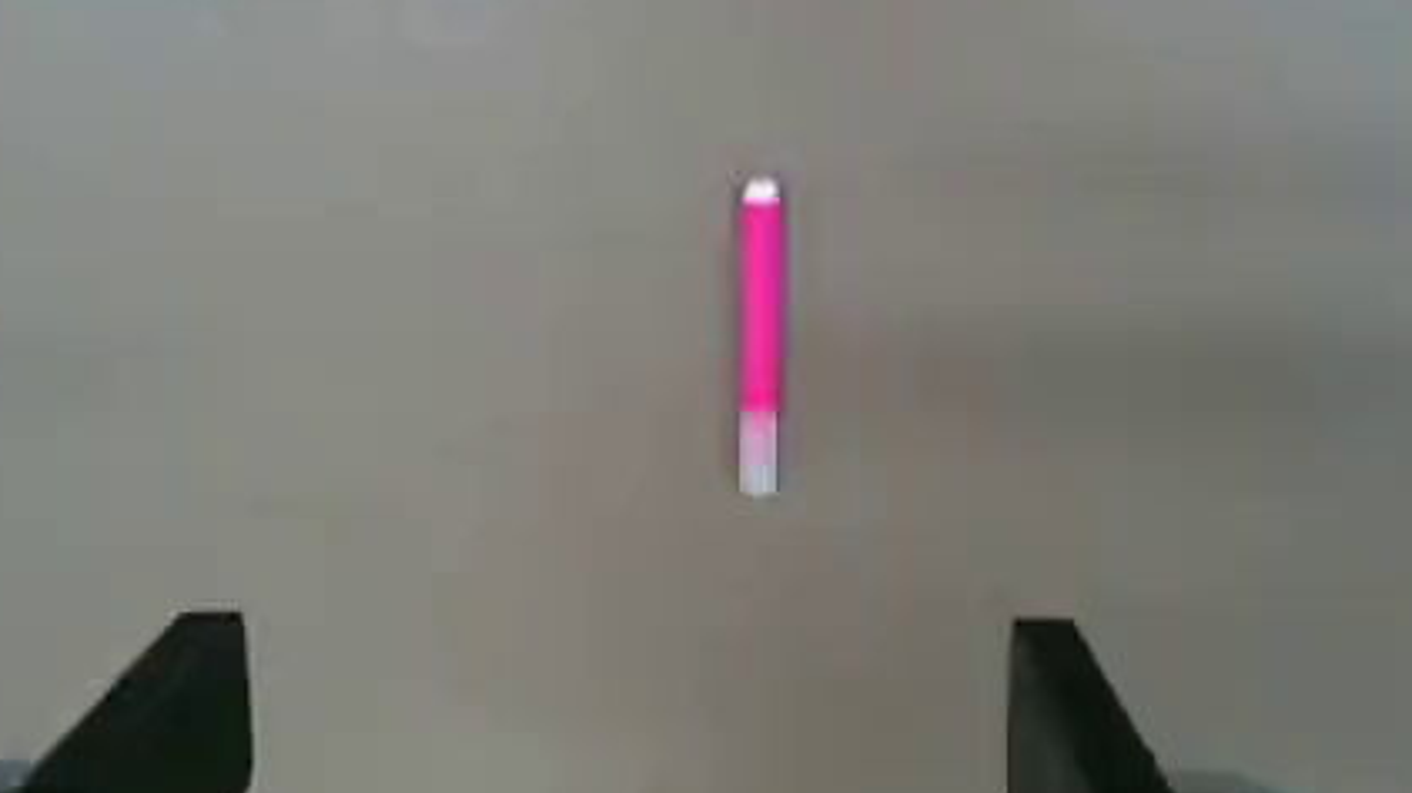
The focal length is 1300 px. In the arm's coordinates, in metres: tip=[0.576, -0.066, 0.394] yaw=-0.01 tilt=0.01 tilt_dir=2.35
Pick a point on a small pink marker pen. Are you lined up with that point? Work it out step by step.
Small pink marker pen: at (761, 222)
Going straight down, the gripper lands at: (710, 226)
Offset right in the picture: about 0.021 m
Offset up in the picture: about 0.003 m
Picture right, in the arm's axes = (cos(yaw), sin(yaw)) = (cos(-0.01), sin(-0.01)) = (1.000, -0.010)
Picture up, in the arm's axes = (-sin(yaw), cos(yaw)) = (0.010, 1.000)
Move = offset right * picture right + offset up * picture up = 0.021 * (1.000, -0.010) + 0.003 * (0.010, 1.000) = (0.021, 0.003) m
New position = tip + move = (0.576, -0.066) + (0.021, 0.003) = (0.597, -0.063) m
Length of the move = sqrt(0.021^2 + 0.003^2) = 0.021 m
Lined up (within 0.02 m)? 0.021 >= 0.02, so no
